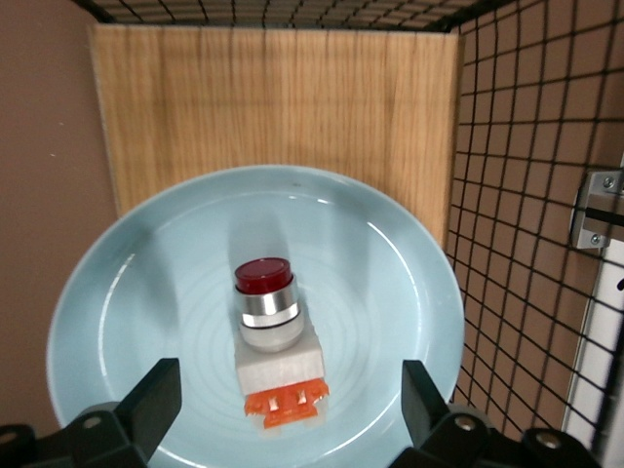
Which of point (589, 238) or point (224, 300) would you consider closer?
point (224, 300)

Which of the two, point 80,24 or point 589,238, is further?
point 589,238

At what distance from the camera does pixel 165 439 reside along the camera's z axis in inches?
7.38

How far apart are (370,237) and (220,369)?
0.097 meters

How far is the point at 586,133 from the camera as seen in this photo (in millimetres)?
366

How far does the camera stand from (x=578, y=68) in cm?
34.6

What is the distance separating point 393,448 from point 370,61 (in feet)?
0.631

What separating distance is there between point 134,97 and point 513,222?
0.358 metres

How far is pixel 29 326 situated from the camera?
32.1 cm

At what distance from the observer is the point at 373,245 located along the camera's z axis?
177 millimetres

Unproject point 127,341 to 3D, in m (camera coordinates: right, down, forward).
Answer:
(-0.085, 0.047, 0.170)

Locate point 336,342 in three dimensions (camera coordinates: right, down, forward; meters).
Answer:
(0.011, 0.053, 0.193)

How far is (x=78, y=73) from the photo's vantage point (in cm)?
27.6

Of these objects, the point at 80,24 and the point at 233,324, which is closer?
the point at 233,324

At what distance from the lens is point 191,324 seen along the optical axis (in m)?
0.177

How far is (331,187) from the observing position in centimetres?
15.6
